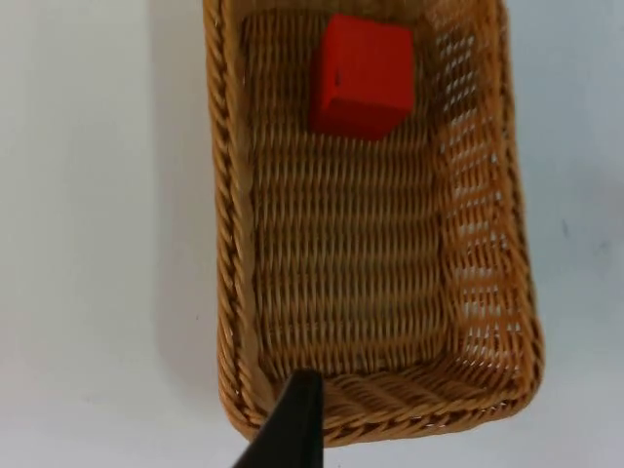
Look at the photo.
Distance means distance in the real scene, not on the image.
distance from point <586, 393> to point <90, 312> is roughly 13 in
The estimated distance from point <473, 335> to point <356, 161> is 5 in.
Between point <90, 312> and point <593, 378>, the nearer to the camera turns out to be point <90, 312>.
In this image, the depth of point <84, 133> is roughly 14 in.
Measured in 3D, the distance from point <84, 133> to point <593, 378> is 15 in.
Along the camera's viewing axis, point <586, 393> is 17 in out.
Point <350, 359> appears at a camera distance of 15 in.
